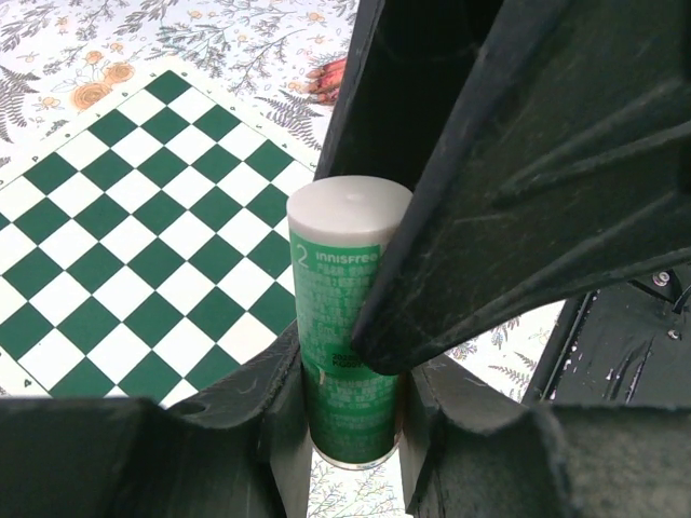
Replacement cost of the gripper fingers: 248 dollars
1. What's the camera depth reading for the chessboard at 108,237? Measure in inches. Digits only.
16.9
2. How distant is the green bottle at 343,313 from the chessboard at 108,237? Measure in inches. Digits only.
16.0
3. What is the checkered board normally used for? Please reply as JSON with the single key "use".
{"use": "playing board games such as chess or checkers"}
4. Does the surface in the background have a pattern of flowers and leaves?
Yes, it is covered in printed flowers and leaves.
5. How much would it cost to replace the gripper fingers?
Replacing the gripper fingers would cost 248 dollars.
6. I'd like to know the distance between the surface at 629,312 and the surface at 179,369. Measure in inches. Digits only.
15.9
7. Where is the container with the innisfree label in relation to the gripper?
Between the gripper's black fingers
